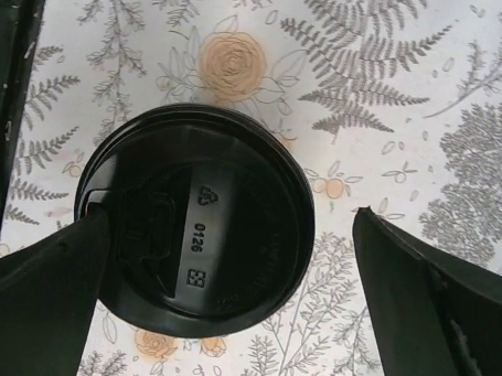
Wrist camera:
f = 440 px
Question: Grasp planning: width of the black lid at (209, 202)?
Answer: Close to 7.0 cm.

